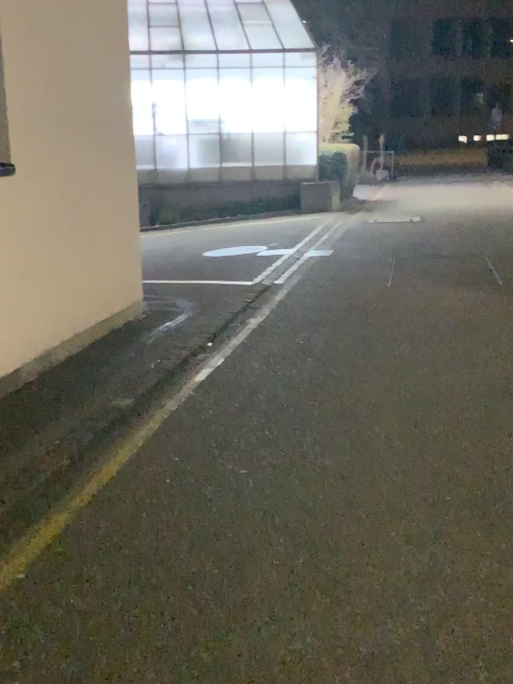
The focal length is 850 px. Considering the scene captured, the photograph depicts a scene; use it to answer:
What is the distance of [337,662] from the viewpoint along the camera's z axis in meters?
2.50

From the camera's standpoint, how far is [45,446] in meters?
4.28

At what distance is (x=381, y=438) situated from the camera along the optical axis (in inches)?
168

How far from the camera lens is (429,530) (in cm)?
327

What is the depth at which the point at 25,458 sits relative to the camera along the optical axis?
4.13 meters

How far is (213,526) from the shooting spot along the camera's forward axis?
3400mm

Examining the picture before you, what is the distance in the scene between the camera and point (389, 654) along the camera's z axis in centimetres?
252

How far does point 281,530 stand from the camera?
334cm

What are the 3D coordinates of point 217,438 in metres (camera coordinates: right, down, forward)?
(-0.20, 0.49, 4.37)

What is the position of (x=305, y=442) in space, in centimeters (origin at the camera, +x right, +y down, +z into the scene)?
(24, 50, 427)

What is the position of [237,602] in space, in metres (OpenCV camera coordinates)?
(-0.06, 0.86, 2.85)

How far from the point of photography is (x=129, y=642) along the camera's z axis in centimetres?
266
